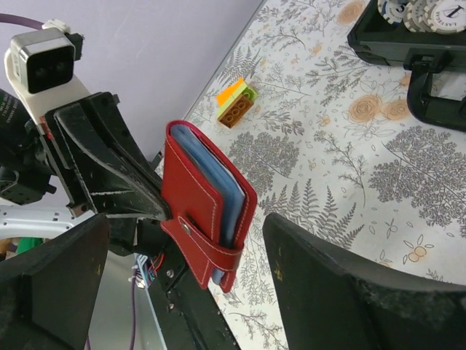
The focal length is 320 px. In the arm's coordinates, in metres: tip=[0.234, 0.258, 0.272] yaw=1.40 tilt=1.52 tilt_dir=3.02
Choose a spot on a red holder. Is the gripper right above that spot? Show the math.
Red holder: pixel (194, 200)
Going straight down, the gripper lands at: (405, 306)
Gap right in the image ≈ -0.020 m
Gap up in the image ≈ 0.028 m
Image right, in the arm's axes = (cos(yaw), sin(yaw)) = (cos(1.40), sin(1.40)) = (0.170, 0.985)
Image up, in the arm's axes = (-sin(yaw), cos(yaw)) = (-0.985, 0.170)
Move = gap right · image right + gap up · image up = -0.020 · (0.170, 0.985) + 0.028 · (-0.985, 0.170) = (-0.031, -0.015) m
New position = tip + move = (0.234, 0.258) + (-0.031, -0.015) = (0.203, 0.243) m
Length of the move = √((-0.031)² + (-0.015)²) = 0.034 m
Lined up (within 0.02 m)? 0.034 ≥ 0.02, so no
